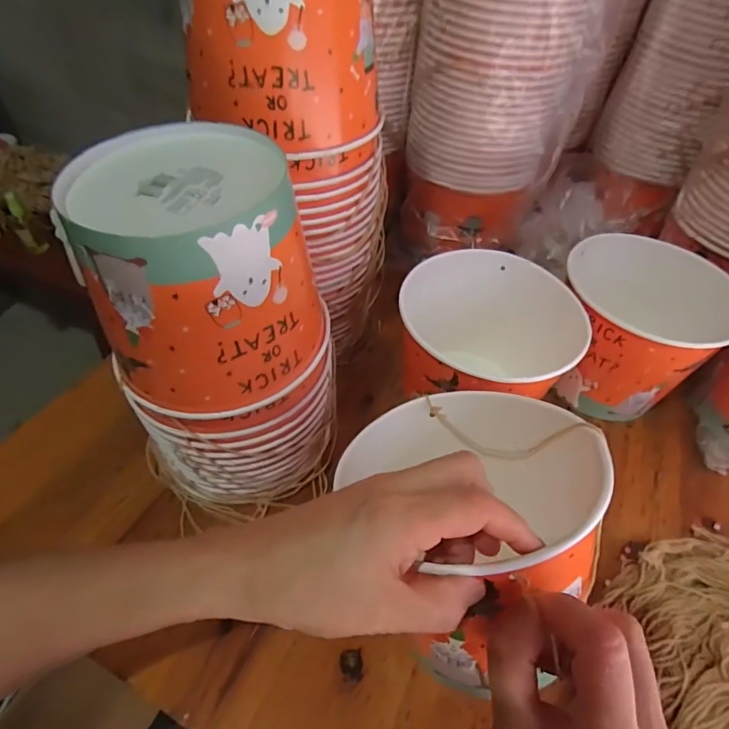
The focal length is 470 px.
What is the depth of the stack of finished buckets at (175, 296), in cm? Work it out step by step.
Opposite edges: (146, 128), (270, 506)
True size ≈ 30.5 cm
Size in pixels = √((270 − 146)² + (506 − 128)²) = 398 px
Distance = focal length × true size ÷ size in pixels = 470 × 30.5 ÷ 398 = 36.0 cm
